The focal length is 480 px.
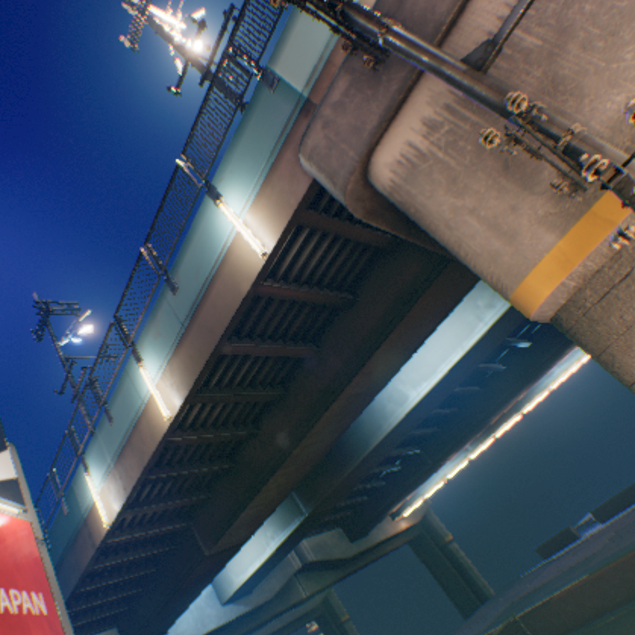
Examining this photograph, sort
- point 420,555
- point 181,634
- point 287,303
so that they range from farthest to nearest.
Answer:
point 420,555, point 181,634, point 287,303

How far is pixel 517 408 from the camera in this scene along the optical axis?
31.5m

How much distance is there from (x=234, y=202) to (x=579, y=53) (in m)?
6.46

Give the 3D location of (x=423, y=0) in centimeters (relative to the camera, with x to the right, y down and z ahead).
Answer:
(130, -403, 676)

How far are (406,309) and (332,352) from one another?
2390 mm

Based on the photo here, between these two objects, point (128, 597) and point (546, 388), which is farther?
point (546, 388)

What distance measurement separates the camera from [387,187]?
7191 mm

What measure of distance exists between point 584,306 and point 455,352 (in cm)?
1120

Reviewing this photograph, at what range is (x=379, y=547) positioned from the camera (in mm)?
35608

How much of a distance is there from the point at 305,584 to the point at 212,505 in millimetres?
17179

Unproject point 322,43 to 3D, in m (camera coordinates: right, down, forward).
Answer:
(0.01, -4.73, 8.89)

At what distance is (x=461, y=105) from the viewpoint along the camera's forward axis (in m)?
6.46

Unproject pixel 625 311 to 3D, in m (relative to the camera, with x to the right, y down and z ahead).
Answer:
(3.07, -0.03, 5.33)

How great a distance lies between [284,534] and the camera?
21170mm

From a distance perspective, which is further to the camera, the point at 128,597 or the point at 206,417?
the point at 128,597

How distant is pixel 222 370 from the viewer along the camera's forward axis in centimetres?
1188

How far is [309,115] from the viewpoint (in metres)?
9.07

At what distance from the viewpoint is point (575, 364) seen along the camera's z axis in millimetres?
30509

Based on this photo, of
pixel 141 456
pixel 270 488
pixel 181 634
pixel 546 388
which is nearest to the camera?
pixel 141 456

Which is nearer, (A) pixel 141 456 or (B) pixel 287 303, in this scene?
(B) pixel 287 303

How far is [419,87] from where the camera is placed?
22.5 ft

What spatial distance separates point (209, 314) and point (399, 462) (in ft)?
74.9

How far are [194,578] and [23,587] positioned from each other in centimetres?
967
